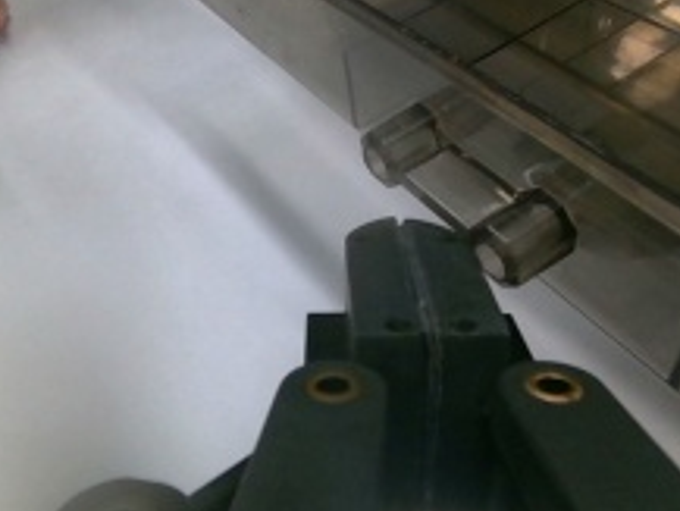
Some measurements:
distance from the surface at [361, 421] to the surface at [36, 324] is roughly 12.4 centimeters
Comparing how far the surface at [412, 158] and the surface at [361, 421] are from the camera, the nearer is the surface at [361, 421].
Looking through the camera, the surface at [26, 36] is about 25.3 centimeters away.
